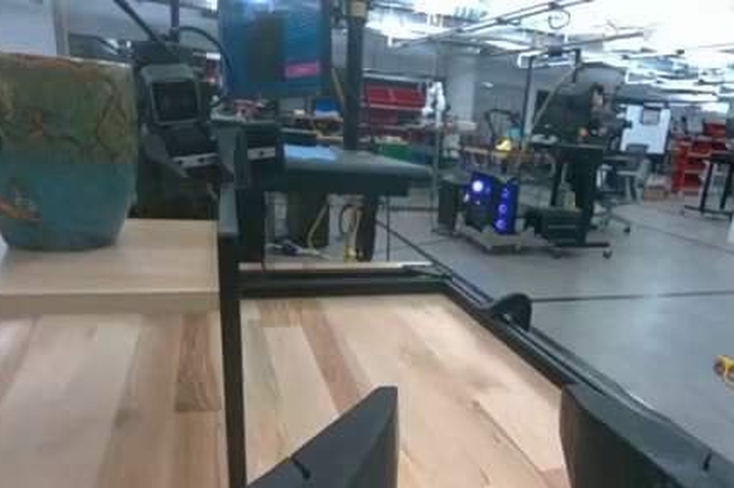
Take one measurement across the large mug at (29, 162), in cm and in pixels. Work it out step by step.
True span ≈ 11.0 cm
Edge pixels: (22, 247), (39, 55)
Span in pixels = √((39 - 22)² + (247 - 55)²) = 193 px
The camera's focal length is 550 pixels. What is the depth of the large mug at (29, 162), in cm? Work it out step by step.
Depth = focal length · true span / span in pixels = 550 · 11.0 / 193 = 31.3 cm
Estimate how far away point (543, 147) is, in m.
4.263
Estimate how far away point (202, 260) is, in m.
0.341
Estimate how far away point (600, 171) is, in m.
4.381
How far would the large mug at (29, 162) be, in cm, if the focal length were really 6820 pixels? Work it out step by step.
Depth = focal length · true span / span in pixels = 6820 · 11.0 / 193 = 388.7 cm
